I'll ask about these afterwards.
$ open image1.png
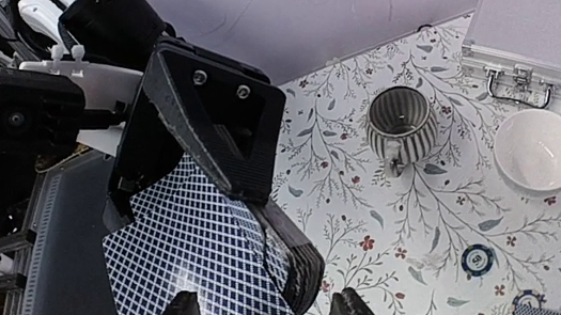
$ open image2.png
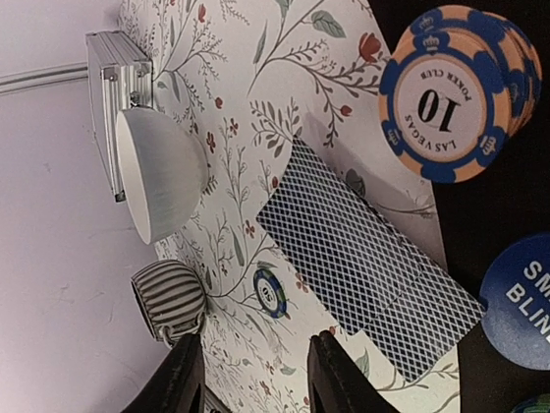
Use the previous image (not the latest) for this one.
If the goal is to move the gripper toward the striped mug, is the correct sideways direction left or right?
Right.
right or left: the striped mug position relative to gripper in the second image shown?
Left.
